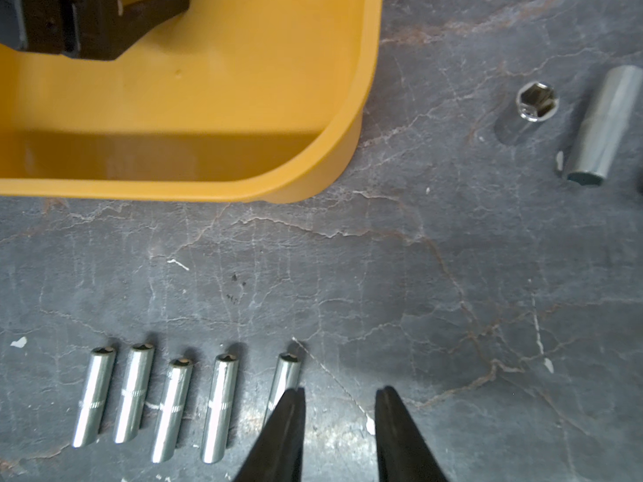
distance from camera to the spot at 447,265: 6 inches
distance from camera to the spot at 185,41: 7 inches
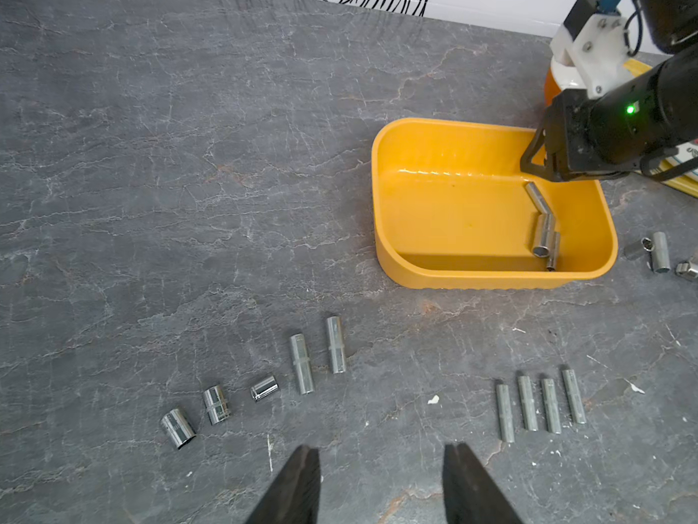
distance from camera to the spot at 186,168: 15 inches
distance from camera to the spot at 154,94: 16 inches
